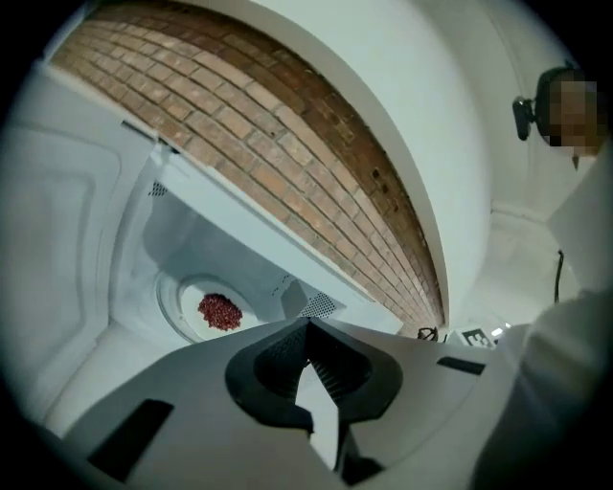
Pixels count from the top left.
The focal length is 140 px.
Identify whichever of the white plate at x=187, y=295 and the spot at x=385, y=189 lies farther from the camera.
spot at x=385, y=189
Compute the depth of the spot at x=249, y=146 in camera coordinates. Report lengths in cm. Just the number.
33.5
At what distance from the camera does the spot at x=377, y=229 appear (cm)? Just the number.
56.5
